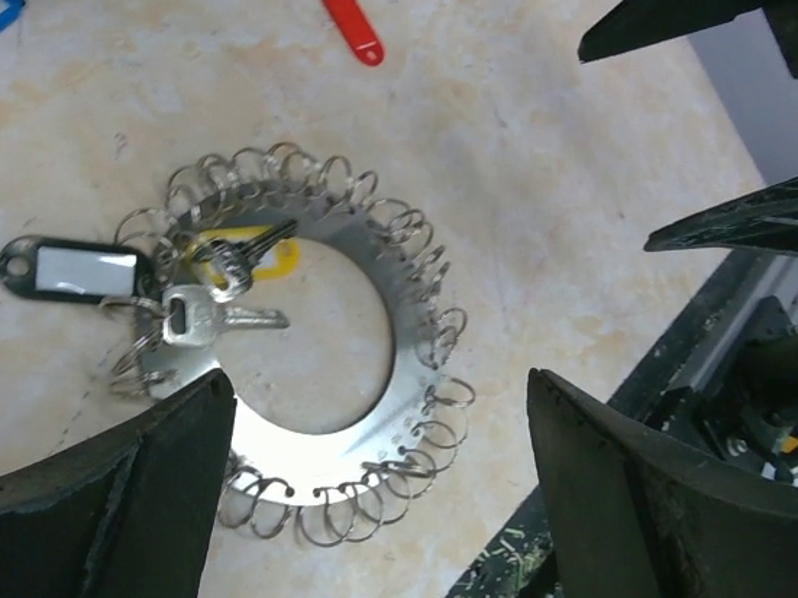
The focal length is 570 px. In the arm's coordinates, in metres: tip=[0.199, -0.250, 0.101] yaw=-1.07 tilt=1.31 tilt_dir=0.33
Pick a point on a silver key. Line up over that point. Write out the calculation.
Silver key: at (194, 322)
Going straight down, the gripper lands at: (266, 435)
Error right in the picture: about -0.033 m
Error up in the picture: about 0.039 m
Picture right, in the arm's axes = (cos(yaw), sin(yaw)) = (cos(-1.07), sin(-1.07)) = (0.480, -0.877)
Picture up, in the arm's axes = (-sin(yaw), cos(yaw)) = (0.877, 0.480)
Move = error right * picture right + error up * picture up = -0.033 * (0.480, -0.877) + 0.039 * (0.877, 0.480) = (0.018, 0.048) m
New position = tip + move = (0.199, -0.250) + (0.018, 0.048) = (0.217, -0.202) m
Length of the move = sqrt(0.018^2 + 0.048^2) = 0.051 m
Lined up before the move (within 0.02 m)? 0.051 >= 0.02, so no
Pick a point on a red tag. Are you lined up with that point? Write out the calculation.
Red tag: at (349, 18)
Going straight down, the gripper lands at: (266, 435)
Error right in the picture: about 0.023 m
Error up in the picture: about 0.223 m
Picture right, in the arm's axes = (cos(yaw), sin(yaw)) = (cos(-1.07), sin(-1.07)) = (0.480, -0.877)
Picture up, in the arm's axes = (-sin(yaw), cos(yaw)) = (0.877, 0.480)
Move = error right * picture right + error up * picture up = 0.023 * (0.480, -0.877) + 0.223 * (0.877, 0.480) = (0.207, 0.087) m
New position = tip + move = (0.199, -0.250) + (0.207, 0.087) = (0.406, -0.163) m
Length of the move = sqrt(0.207^2 + 0.087^2) = 0.225 m
Lined up (within 0.02 m)? 0.225 >= 0.02, so no
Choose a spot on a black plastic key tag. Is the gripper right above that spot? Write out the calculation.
Black plastic key tag: at (44, 268)
Going straight down, the gripper lands at: (266, 435)
Error right in the picture: about -0.086 m
Error up in the picture: about 0.046 m
Picture right, in the arm's axes = (cos(yaw), sin(yaw)) = (cos(-1.07), sin(-1.07)) = (0.480, -0.877)
Picture up, in the arm's axes = (-sin(yaw), cos(yaw)) = (0.877, 0.480)
Move = error right * picture right + error up * picture up = -0.086 * (0.480, -0.877) + 0.046 * (0.877, 0.480) = (-0.001, 0.098) m
New position = tip + move = (0.199, -0.250) + (-0.001, 0.098) = (0.198, -0.152) m
Length of the move = sqrt((-0.001)^2 + 0.098^2) = 0.098 m
Lined up (within 0.02 m)? 0.098 >= 0.02, so no
